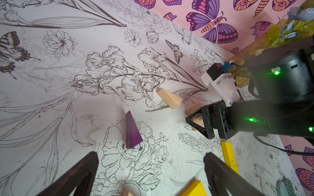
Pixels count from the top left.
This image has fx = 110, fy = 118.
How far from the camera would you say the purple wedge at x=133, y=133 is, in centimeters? around 19.9 cm
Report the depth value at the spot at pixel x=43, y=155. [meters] around 0.159 m
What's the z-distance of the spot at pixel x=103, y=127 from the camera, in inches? around 8.2 in
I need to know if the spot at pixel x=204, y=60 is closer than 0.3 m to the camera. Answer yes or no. no
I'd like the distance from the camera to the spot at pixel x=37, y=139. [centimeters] around 16.2 cm
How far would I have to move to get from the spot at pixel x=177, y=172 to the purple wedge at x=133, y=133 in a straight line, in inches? around 5.4 in
